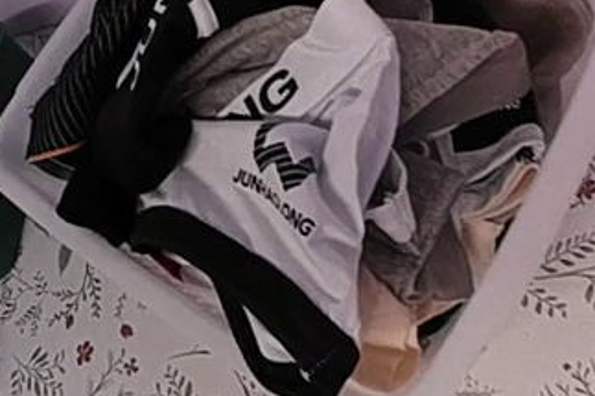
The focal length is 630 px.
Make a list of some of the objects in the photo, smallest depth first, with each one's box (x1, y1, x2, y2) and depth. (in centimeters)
1. gray cloth garment: [166, 7, 529, 138]; 23.5 cm
2. gray cloth garment: [363, 151, 472, 304]; 24.7 cm
3. gray cloth garment: [457, 153, 538, 221]; 26.2 cm

